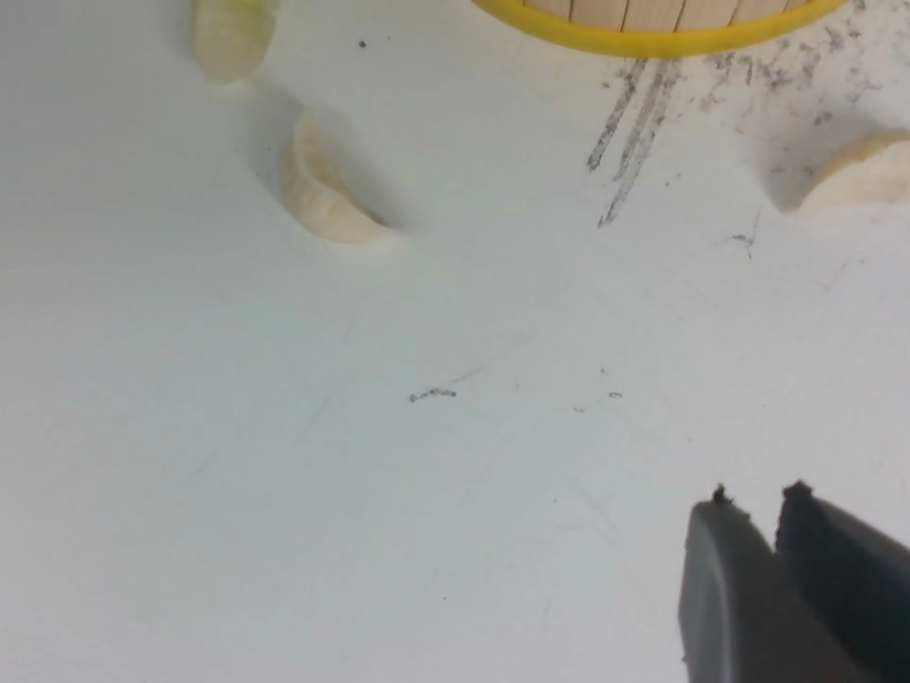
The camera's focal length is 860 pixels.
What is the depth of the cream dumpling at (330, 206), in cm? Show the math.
True size ≈ 4.3 cm
Edges: (288, 144), (356, 244)
Size in pixels = √((356 - 288)² + (244 - 144)²) = 121 px
Distance = focal length · true size / size in pixels = 860 · 4.3 / 121 = 30.6 cm
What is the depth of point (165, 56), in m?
0.340
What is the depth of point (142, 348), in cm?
31.7
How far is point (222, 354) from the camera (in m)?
0.314
